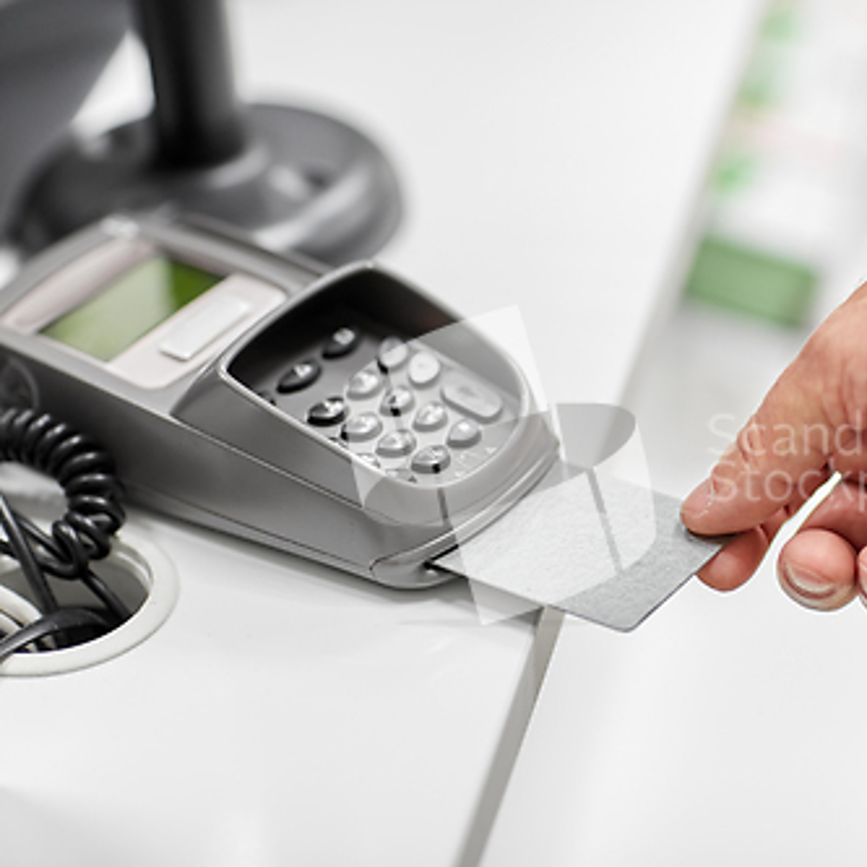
Prompt: distance camera the credit card
Answer in a sentence.
Response: The distance between the lens and the credit card is 0.445 metres.

Prompt: camera to the card reader screen distance pls
Answer in a sentence.
Response: In camera coordinates, the card reader screen has a depth of 0.471 metres.

Prompt: Find the depth of the card reader keypad at pixel (397, 404). Answer in a sentence.
Response: The distance between the lens and the card reader keypad at pixel (397, 404) is 0.452 metres.

Prompt: The card reader screen at pixel (131, 308) from the credit card at pixel (587, 548), distance? Answer in a sentence.
Response: The real-world distance between the card reader screen at pixel (131, 308) and the credit card at pixel (587, 548) is approximately 0.133 metres.

